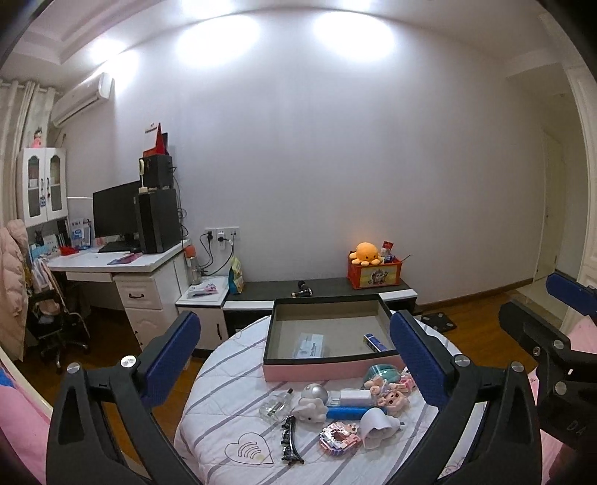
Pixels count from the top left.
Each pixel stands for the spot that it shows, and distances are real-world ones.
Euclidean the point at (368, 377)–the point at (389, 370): 0.04 metres
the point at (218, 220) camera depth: 1.49 metres
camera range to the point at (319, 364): 0.36 metres
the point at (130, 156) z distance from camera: 1.34 metres
